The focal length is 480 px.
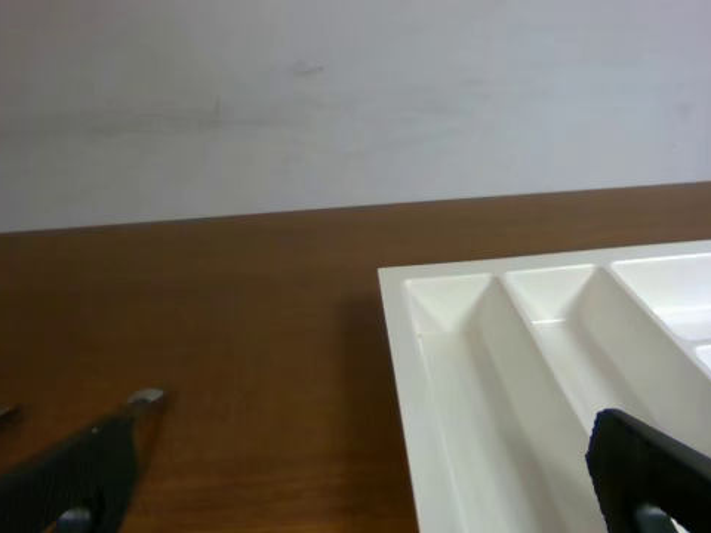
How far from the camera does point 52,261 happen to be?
53.8cm

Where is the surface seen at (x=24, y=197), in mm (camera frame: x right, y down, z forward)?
(-404, -84, 592)

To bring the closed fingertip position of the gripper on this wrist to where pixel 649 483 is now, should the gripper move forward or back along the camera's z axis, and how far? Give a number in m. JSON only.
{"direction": "back", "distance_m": 0.020}

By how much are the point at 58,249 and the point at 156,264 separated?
0.463 feet

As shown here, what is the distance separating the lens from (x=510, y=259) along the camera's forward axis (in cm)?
38.5

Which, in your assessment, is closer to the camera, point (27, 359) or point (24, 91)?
point (27, 359)

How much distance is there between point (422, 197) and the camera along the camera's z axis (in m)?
0.610

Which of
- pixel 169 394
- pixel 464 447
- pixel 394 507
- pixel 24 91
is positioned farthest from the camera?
pixel 24 91

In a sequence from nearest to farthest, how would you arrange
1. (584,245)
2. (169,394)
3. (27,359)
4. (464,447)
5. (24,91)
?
(464,447) < (169,394) < (27,359) < (584,245) < (24,91)

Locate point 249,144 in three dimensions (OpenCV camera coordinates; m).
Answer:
(-0.124, -0.144, 0.570)

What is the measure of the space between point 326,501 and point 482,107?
1.518 feet

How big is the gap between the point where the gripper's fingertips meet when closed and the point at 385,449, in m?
0.213

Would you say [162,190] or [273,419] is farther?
[162,190]

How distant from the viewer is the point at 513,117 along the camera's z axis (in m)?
0.566

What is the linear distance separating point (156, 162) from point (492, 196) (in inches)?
16.33

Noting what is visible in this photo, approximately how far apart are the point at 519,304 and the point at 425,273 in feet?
0.243

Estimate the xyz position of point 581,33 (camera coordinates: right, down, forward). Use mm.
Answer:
(252, -260, 525)

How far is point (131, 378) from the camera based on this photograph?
36.4 cm

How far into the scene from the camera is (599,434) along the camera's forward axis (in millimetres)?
91

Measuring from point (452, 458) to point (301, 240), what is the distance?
0.314m

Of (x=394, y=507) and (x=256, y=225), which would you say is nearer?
(x=394, y=507)

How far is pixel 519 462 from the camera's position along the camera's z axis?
27.8 cm

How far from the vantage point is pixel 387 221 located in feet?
1.856

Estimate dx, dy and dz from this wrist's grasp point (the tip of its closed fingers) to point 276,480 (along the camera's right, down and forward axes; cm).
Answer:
(-4.7, 9.0, 18.4)

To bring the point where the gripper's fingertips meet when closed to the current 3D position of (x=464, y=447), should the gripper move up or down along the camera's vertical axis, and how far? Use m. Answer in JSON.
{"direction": "down", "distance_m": 0.077}

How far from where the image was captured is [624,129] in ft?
1.886

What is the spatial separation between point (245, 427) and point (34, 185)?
0.462m
